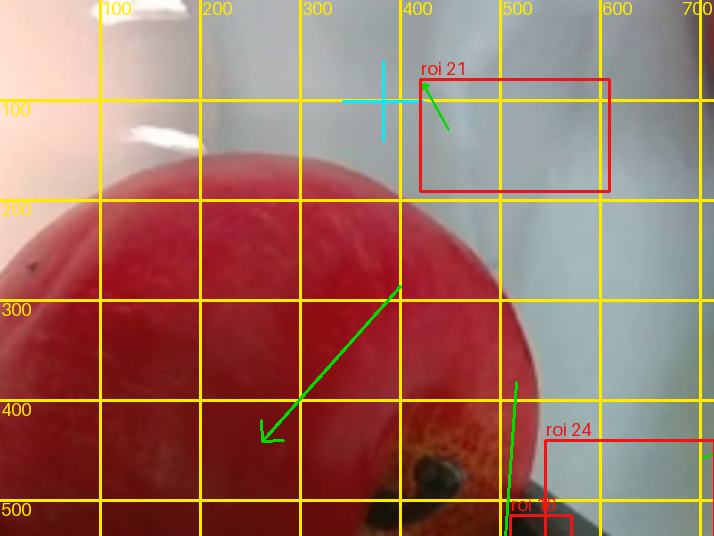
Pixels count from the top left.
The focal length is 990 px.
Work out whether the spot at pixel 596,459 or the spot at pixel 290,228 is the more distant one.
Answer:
the spot at pixel 596,459
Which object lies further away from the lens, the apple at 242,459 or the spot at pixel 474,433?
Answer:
the spot at pixel 474,433
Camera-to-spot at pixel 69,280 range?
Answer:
103 millimeters
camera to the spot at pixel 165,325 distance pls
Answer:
99 millimeters
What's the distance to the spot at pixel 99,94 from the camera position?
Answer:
223 millimeters
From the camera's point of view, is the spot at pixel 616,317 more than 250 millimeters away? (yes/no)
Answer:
yes
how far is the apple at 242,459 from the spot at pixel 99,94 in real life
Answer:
147 millimeters
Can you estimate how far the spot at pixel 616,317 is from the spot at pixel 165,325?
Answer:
237 millimeters
